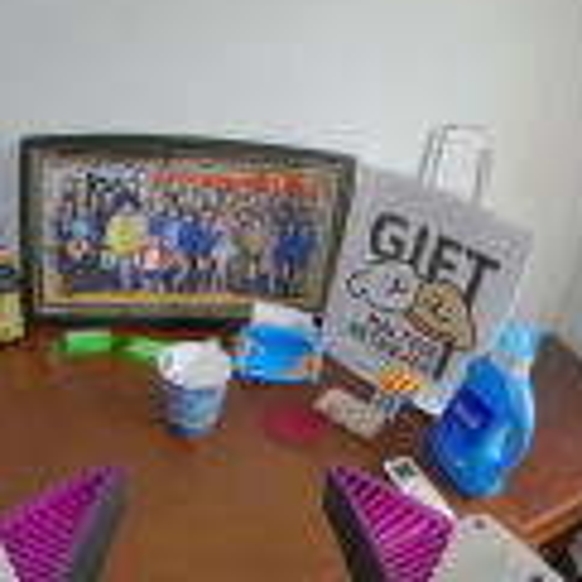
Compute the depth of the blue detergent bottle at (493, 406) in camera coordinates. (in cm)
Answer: 48.4
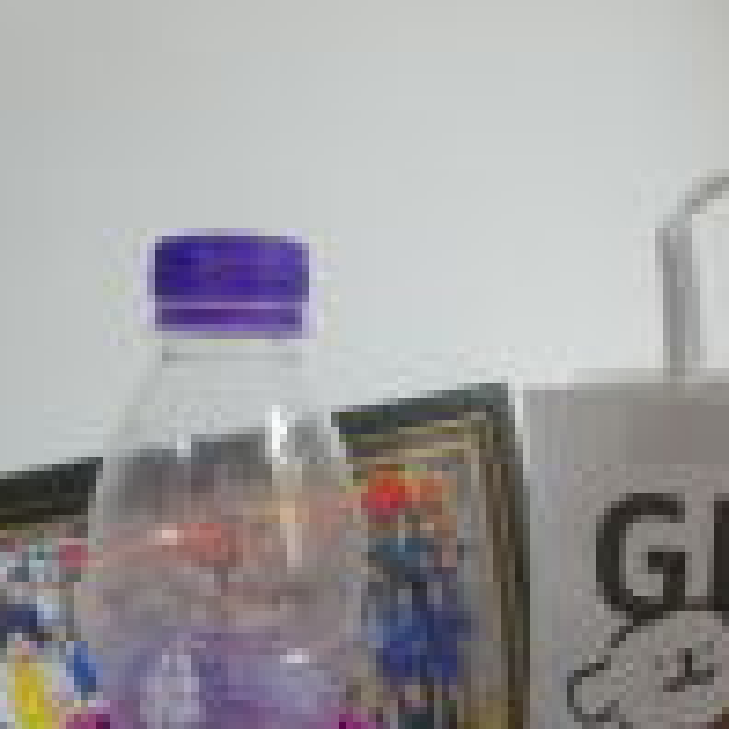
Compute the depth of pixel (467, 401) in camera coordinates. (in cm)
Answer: 50.0
